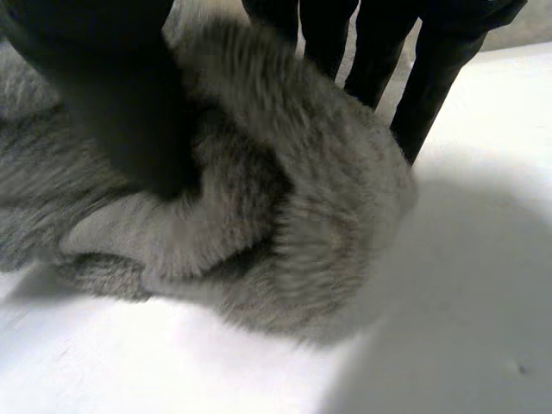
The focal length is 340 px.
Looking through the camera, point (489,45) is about 0.537 meters away.
